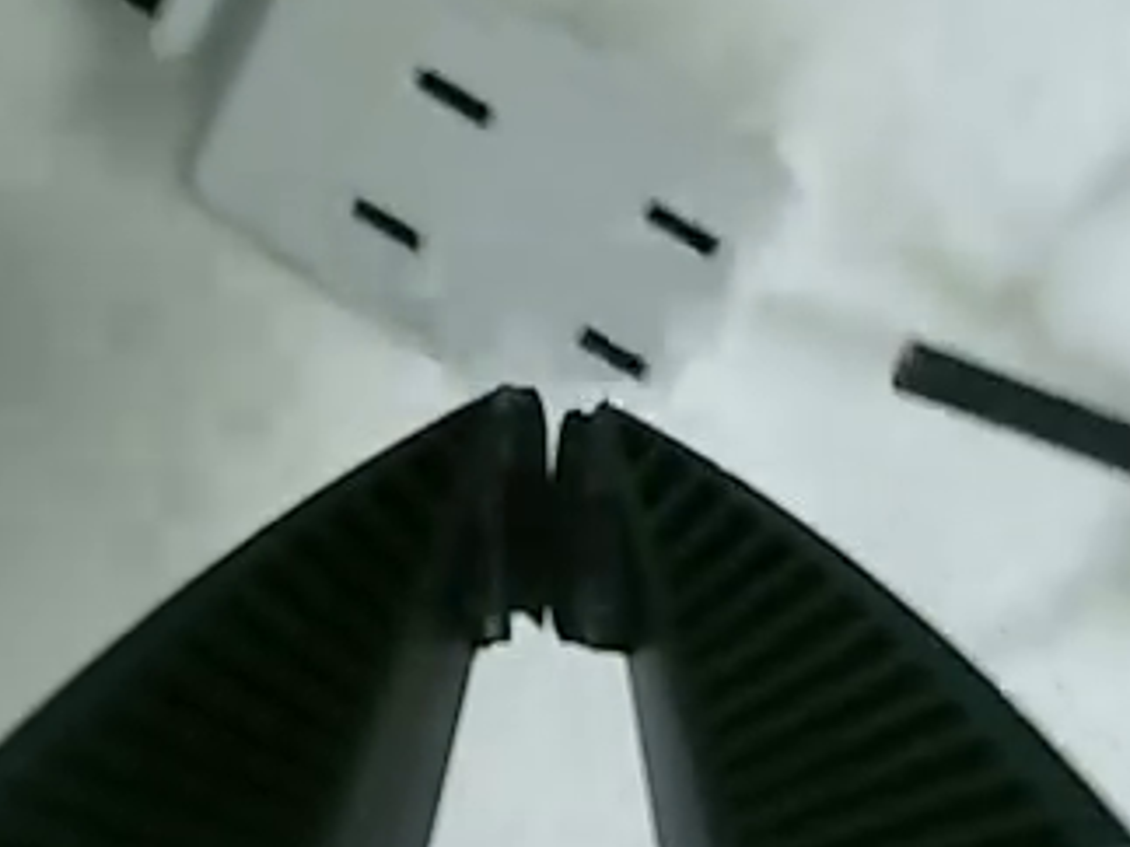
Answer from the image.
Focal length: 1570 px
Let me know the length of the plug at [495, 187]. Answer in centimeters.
It's 5 cm long.
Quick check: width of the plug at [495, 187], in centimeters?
3 cm or so.
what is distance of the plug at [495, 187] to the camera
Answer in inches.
Maybe 6 in.
